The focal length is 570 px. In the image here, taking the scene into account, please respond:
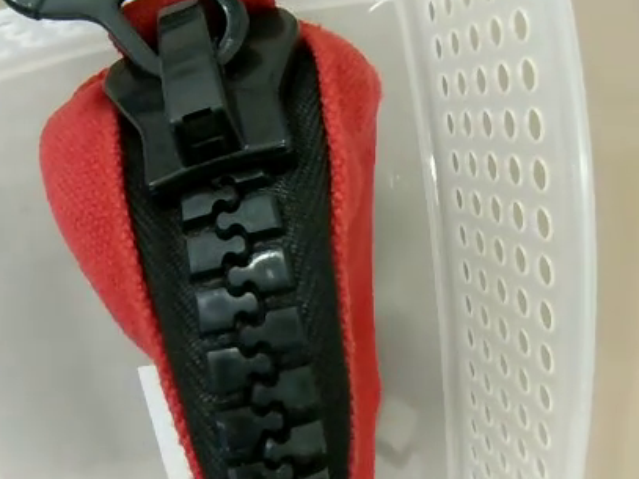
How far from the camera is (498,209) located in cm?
15.8

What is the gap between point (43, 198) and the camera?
0.171 meters

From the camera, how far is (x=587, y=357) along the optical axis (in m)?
0.127

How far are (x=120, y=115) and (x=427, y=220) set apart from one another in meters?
0.127

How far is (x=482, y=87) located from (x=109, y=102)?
0.102 metres

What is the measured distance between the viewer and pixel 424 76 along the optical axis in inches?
6.97

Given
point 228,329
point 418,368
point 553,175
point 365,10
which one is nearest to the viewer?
point 228,329

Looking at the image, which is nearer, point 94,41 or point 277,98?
point 277,98

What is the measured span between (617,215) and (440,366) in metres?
0.094

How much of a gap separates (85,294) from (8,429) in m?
0.065

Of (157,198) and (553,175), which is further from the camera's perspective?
(553,175)

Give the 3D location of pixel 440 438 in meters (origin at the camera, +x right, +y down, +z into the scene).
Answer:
(0.049, 0.077, 0.211)

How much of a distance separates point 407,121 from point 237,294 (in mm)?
127

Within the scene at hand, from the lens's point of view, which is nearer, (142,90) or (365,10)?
(142,90)

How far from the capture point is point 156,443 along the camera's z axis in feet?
0.633

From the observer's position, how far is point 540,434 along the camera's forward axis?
0.487 feet

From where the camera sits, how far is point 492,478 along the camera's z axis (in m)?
0.184

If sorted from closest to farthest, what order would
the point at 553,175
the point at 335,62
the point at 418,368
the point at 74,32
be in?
the point at 335,62 < the point at 553,175 < the point at 74,32 < the point at 418,368

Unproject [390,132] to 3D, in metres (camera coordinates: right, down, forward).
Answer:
(0.023, -0.035, 0.184)

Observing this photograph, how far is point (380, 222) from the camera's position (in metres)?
0.190

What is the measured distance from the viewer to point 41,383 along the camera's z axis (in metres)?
0.182

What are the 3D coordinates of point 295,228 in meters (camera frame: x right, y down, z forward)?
(-0.003, -0.001, 0.077)
